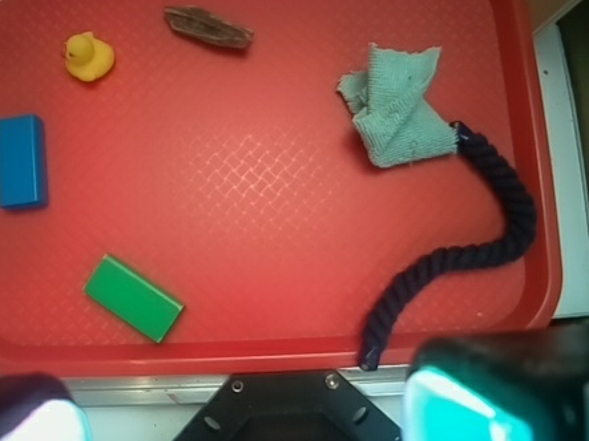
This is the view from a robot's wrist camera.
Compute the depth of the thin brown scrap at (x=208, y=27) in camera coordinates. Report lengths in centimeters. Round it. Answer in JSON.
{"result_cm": 31}

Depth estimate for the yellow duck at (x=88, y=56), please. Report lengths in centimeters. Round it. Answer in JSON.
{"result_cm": 29}

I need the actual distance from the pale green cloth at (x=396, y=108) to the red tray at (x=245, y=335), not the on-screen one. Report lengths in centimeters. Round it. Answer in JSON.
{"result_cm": 18}

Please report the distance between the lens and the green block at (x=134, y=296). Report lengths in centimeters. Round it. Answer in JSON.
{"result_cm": 28}

